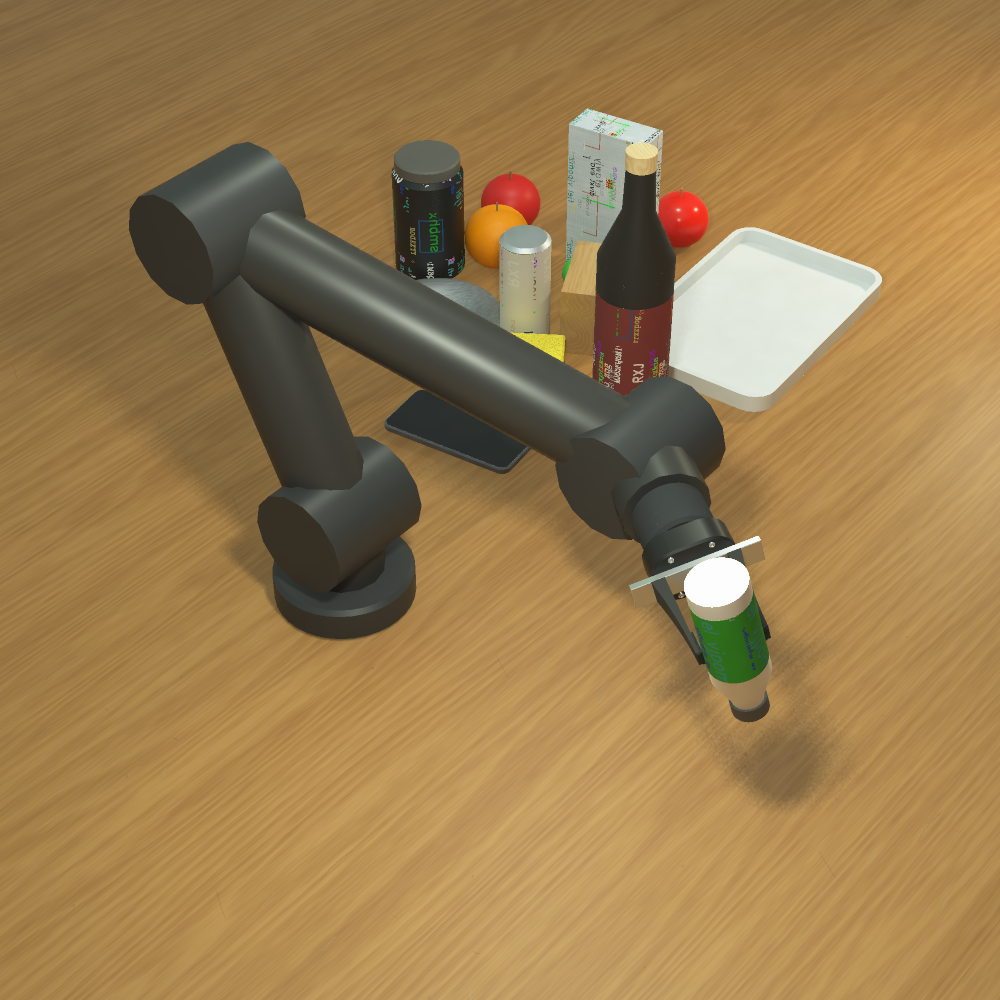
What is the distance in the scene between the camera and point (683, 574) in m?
1.480

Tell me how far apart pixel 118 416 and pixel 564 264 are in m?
0.539

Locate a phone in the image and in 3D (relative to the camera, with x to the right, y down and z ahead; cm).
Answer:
(454, 433), at (-4.6, -6.7, 190.7)

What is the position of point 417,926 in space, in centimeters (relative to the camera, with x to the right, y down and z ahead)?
(-6.3, 32.6, 145.8)

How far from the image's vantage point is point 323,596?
168.8cm

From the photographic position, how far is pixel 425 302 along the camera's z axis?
5.099ft

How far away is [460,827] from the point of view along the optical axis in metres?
1.532

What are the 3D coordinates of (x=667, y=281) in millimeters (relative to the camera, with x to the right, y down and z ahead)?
(160, -208, 1817)

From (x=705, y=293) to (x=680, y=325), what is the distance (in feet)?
0.226

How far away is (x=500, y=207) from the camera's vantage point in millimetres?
2120

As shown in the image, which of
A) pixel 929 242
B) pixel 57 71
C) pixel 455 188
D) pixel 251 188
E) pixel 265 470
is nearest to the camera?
pixel 251 188

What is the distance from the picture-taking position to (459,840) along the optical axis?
4.994ft

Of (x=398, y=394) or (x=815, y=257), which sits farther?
(x=815, y=257)

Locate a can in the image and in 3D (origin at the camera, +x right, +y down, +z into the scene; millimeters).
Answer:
(525, 280), at (26, -225, 1954)

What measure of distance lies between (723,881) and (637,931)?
8.4 centimetres

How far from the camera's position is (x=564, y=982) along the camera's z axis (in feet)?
4.656

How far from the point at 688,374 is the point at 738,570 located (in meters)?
0.615

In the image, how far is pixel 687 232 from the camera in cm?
214.2

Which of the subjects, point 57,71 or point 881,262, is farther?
point 57,71
